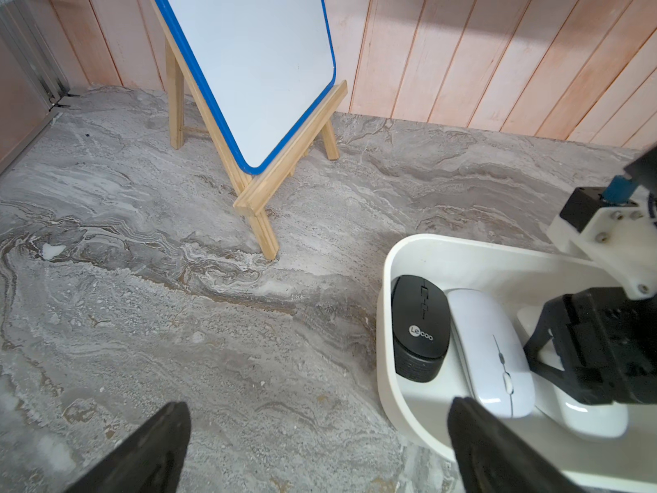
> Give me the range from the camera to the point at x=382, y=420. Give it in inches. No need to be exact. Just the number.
9
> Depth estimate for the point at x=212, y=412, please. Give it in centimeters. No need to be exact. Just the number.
21
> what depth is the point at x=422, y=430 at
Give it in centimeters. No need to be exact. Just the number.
16
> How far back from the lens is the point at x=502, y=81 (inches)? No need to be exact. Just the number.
18
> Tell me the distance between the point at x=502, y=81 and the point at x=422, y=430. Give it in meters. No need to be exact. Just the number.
0.51
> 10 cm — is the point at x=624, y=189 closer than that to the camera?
No
